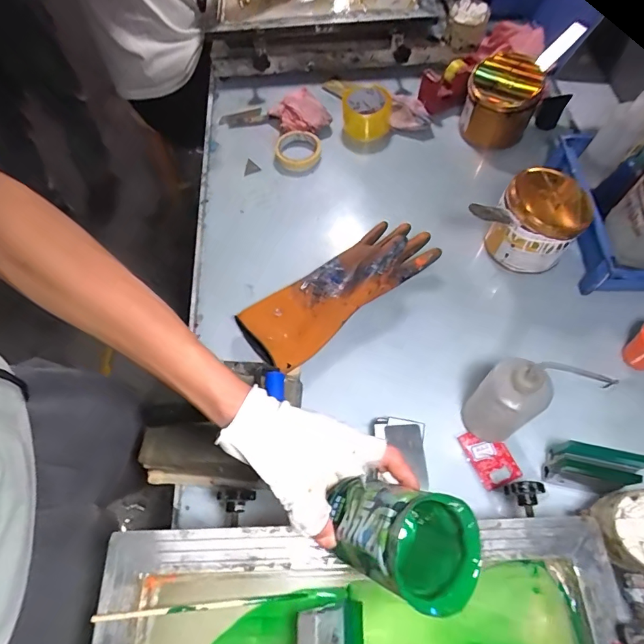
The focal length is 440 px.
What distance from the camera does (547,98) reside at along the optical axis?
866 mm

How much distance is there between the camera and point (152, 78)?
1108mm

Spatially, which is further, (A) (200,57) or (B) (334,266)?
(A) (200,57)

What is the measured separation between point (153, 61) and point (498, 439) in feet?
3.774

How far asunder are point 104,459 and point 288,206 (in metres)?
0.528

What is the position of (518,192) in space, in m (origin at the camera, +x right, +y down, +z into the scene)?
(0.314, -0.207, 0.698)

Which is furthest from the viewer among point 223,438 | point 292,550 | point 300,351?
point 300,351

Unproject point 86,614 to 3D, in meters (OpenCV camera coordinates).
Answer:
(-0.256, 0.319, 0.476)

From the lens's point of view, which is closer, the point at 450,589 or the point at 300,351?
the point at 450,589

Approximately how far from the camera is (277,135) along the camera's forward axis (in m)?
0.940

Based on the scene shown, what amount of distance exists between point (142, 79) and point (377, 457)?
3.710ft

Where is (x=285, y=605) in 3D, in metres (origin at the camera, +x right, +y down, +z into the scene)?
(-0.036, 0.278, 0.429)

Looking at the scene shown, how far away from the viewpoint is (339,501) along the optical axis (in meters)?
0.358

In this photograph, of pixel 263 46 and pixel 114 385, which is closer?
pixel 114 385

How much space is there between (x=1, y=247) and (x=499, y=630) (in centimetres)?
56.0

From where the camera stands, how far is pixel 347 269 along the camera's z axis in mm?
724

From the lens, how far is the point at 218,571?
1.380ft

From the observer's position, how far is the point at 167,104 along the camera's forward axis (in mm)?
1295

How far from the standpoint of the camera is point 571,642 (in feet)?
1.432

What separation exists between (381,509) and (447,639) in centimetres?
23.1

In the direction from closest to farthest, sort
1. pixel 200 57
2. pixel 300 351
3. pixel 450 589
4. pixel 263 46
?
pixel 450 589, pixel 300 351, pixel 263 46, pixel 200 57

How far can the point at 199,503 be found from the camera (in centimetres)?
60.6

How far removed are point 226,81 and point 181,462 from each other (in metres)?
0.923
